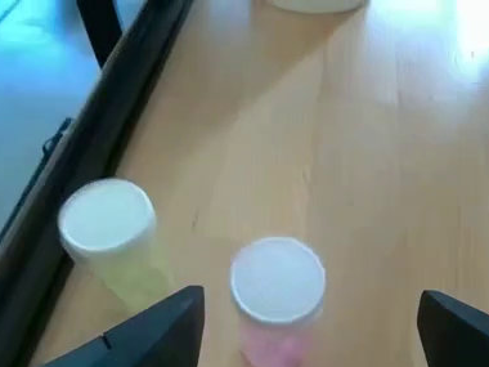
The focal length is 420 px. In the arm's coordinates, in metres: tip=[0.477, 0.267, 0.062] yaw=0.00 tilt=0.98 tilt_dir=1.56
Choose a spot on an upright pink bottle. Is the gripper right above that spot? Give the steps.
Upright pink bottle: at (277, 303)
Going straight down, the gripper lands at: (312, 312)
Error right in the picture ≈ -0.009 m
Error up in the picture ≈ 0.003 m
Picture right, in the arm's axes = (cos(yaw), sin(yaw)) = (cos(0.00), sin(0.00)) = (1.000, 0.000)
Picture up, in the arm's axes = (-sin(yaw), cos(yaw)) = (0.000, 1.000)
Move = error right × picture right + error up × picture up = -0.009 × (1.000, 0.000) + 0.003 × (0.000, 1.000) = (-0.009, 0.003) m
New position = tip + move = (0.477, 0.267) + (-0.009, 0.003) = (0.468, 0.270) m
Length of the move = √((-0.009)² + 0.003²) = 0.009 m
Lined up (within 0.02 m)? 0.009 < 0.02, so yes
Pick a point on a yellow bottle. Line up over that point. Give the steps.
Yellow bottle: at (115, 242)
Going straight down, the gripper lands at: (312, 312)
Error right in the picture ≈ -0.057 m
Error up in the picture ≈ 0.022 m
Picture right, in the arm's axes = (cos(yaw), sin(yaw)) = (cos(0.00), sin(0.00)) = (1.000, 0.000)
Picture up, in the arm's axes = (-sin(yaw), cos(yaw)) = (0.000, 1.000)
Move = error right × picture right + error up × picture up = -0.057 × (1.000, 0.000) + 0.022 × (0.000, 1.000) = (-0.057, 0.022) m
New position = tip + move = (0.477, 0.267) + (-0.057, 0.022) = (0.420, 0.289) m
Length of the move = √((-0.057)² + 0.022²) = 0.061 m
Lined up before moving (within 0.02 m)? 0.061 ≥ 0.02, so no
